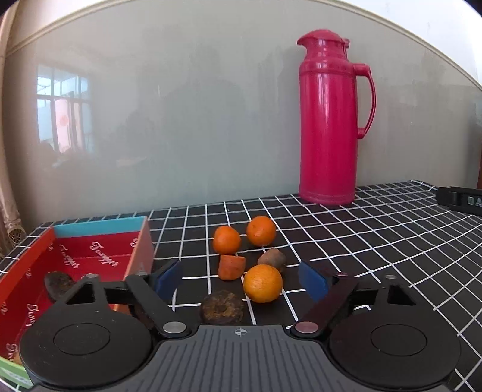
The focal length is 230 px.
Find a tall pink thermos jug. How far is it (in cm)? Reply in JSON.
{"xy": [330, 131], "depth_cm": 40.6}
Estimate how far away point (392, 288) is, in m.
0.080
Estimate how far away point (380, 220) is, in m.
0.365
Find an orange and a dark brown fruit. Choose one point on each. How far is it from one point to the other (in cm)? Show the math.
Orange: at (263, 281), depth ≈ 20.0 cm
Dark brown fruit: at (221, 308), depth ≈ 18.0 cm
Gap across the image ≈ 4.2 cm
Depth gap = 20.0 − 18.0 = 2.0 cm
Straight-line distance = √(gap across the image² + depth gap²) = √(4.2² + 2.0²) = 4.7 cm
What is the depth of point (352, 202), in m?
0.457
